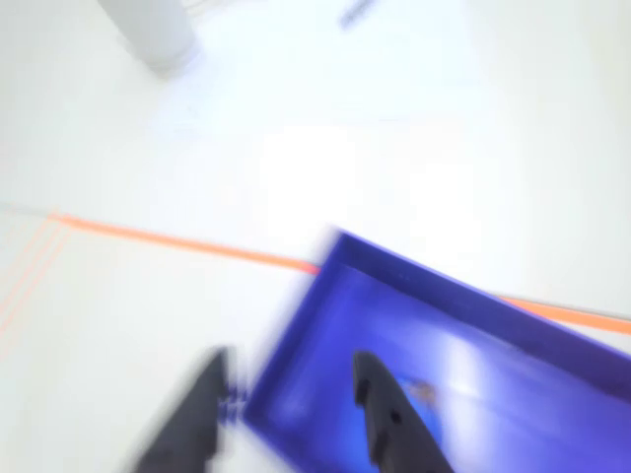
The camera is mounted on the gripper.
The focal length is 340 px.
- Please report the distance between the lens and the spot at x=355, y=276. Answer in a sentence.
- The depth of the spot at x=355, y=276 is 221 millimetres.
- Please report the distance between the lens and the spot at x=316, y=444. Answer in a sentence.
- The depth of the spot at x=316, y=444 is 189 millimetres.
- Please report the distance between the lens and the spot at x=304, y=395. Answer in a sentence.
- The depth of the spot at x=304, y=395 is 201 millimetres.
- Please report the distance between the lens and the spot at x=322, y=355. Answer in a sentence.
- The depth of the spot at x=322, y=355 is 207 millimetres.
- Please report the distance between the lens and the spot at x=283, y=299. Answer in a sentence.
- The depth of the spot at x=283, y=299 is 234 millimetres.
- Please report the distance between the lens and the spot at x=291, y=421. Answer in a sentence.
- The depth of the spot at x=291, y=421 is 197 millimetres.
